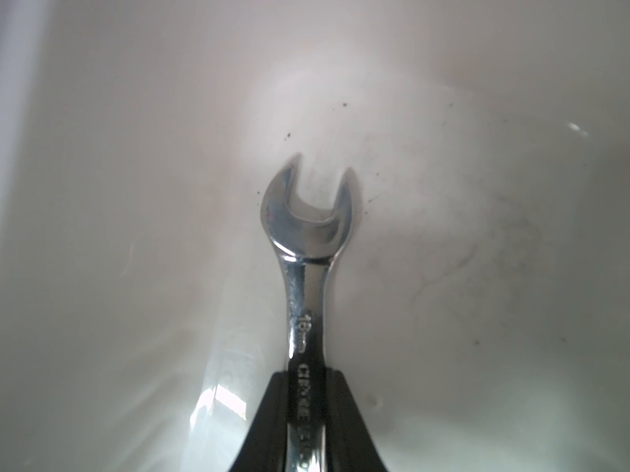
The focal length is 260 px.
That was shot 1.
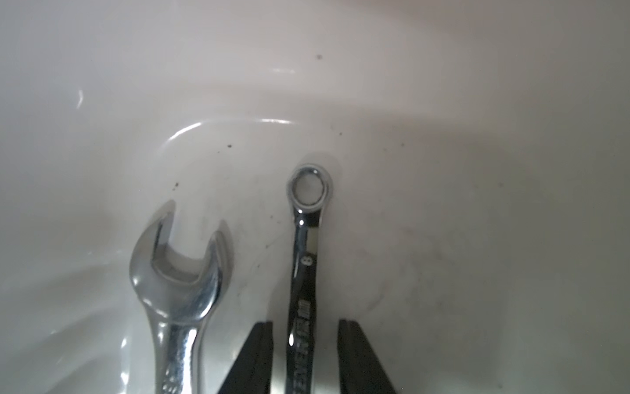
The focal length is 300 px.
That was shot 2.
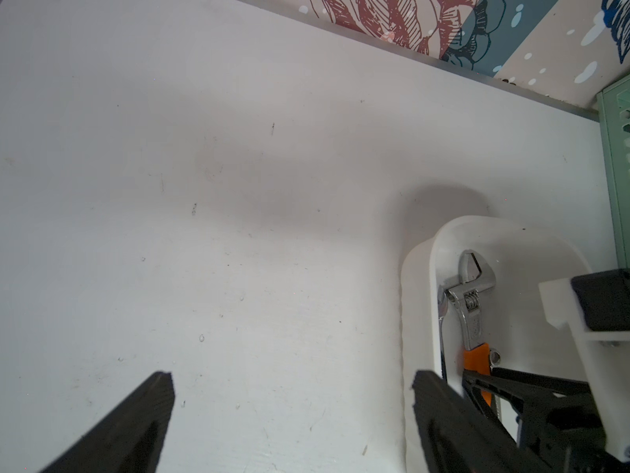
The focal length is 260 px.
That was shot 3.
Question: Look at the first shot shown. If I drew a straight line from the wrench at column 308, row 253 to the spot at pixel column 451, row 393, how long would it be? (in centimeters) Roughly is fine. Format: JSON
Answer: {"estimate_cm": 7}

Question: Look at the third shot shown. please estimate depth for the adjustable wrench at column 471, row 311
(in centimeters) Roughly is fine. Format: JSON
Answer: {"estimate_cm": 29}

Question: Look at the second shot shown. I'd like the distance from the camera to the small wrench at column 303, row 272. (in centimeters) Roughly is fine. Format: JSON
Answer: {"estimate_cm": 10}

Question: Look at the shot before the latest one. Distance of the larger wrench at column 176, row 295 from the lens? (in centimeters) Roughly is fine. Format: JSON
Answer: {"estimate_cm": 10}

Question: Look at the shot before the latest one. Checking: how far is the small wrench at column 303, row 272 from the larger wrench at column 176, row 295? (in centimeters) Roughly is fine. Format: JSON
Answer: {"estimate_cm": 4}

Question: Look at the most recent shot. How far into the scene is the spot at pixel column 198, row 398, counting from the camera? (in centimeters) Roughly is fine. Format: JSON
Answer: {"estimate_cm": 22}

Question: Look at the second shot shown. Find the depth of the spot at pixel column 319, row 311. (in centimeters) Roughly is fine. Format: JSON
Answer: {"estimate_cm": 10}

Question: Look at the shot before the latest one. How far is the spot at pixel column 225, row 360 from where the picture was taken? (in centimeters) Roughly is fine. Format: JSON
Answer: {"estimate_cm": 10}

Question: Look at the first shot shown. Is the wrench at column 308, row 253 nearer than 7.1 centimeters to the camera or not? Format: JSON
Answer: {"estimate": false}

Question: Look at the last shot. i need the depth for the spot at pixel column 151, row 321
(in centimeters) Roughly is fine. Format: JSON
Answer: {"estimate_cm": 22}

